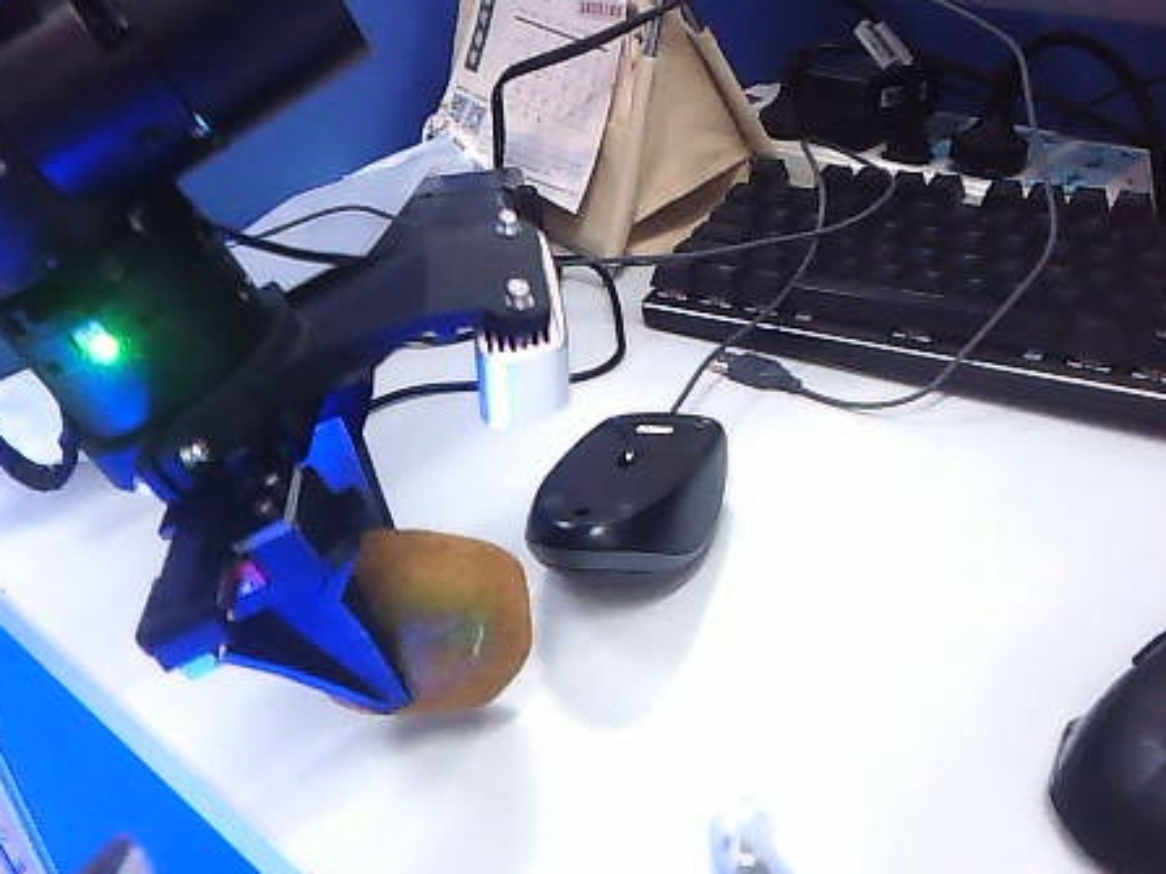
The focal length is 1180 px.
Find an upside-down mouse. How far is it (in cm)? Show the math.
Location: (632, 491)
Opposite edges: (540, 487), (722, 505)
Size in the image = sqrt((722 - 540)**2 + (505 - 487)**2) = 183 px
Actual size ~ 6.7 cm
Distance = focal length * actual size / size in the image = 1180 * 6.7 / 183 = 43.2 cm
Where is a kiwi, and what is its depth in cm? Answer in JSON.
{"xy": [452, 622], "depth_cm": 33.7}
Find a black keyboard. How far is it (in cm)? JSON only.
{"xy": [1049, 306], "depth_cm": 48.7}
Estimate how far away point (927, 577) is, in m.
0.411
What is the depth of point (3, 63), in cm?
25.4
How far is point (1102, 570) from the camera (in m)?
0.406
